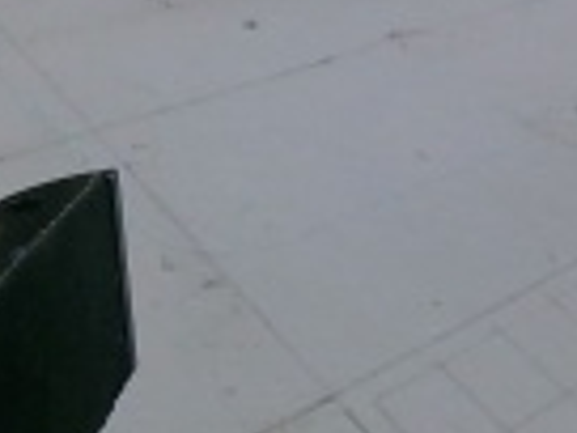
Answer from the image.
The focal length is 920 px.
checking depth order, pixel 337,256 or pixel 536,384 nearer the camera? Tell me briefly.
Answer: Going with pixel 536,384.
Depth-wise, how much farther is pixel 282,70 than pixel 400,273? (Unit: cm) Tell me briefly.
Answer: Looks like 8.2 cm.
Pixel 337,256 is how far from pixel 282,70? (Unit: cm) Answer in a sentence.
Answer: I get 10.0 cm.
